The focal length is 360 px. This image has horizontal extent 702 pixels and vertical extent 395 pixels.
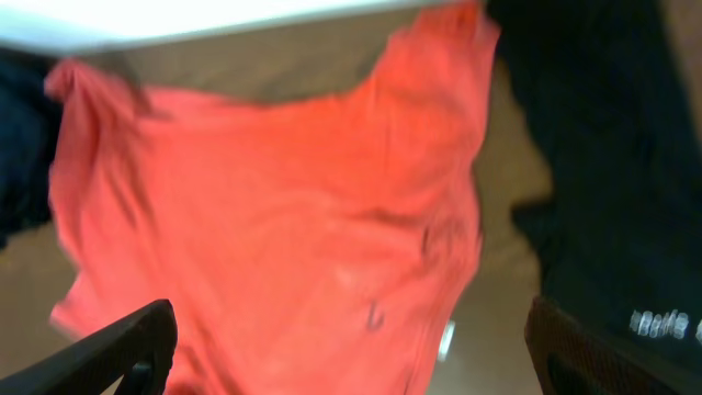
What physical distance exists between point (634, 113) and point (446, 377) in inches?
13.77

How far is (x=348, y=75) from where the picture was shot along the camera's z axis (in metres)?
0.468

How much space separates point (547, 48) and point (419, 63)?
144 millimetres

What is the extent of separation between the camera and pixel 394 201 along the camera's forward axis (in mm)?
437

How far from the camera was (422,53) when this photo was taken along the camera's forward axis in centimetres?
44.9

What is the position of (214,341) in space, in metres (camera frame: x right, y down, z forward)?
(-0.175, 0.192, 0.466)

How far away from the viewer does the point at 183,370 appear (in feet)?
1.530

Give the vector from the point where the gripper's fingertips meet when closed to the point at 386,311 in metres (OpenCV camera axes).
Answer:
(0.046, 0.102, 0.329)

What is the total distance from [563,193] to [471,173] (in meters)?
0.098

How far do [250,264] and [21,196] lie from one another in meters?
0.340

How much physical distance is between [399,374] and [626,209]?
0.992ft

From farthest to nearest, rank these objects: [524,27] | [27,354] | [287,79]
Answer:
[27,354], [287,79], [524,27]

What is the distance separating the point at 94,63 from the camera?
1.846 feet

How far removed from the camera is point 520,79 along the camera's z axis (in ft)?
1.343

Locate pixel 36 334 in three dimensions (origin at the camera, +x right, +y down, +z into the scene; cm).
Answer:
(-46.6, 20.7, 52.9)

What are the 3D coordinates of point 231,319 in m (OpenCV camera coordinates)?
(-0.151, 0.162, 0.464)

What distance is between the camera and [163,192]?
0.508m

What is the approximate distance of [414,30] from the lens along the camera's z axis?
1.496 feet

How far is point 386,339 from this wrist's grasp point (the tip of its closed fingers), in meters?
0.355

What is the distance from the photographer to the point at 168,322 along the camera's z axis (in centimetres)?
9.2

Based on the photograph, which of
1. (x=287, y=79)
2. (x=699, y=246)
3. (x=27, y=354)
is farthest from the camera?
(x=27, y=354)

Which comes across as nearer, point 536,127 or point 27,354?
point 536,127

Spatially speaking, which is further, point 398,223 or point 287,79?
point 287,79

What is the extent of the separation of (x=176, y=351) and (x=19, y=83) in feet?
1.414

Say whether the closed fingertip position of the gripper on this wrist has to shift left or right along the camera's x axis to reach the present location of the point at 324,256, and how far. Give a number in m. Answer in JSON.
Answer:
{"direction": "left", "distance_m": 0.029}

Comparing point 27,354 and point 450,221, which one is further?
point 27,354

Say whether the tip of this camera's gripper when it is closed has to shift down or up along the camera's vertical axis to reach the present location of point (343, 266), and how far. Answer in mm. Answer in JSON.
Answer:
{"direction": "down", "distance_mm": 52}
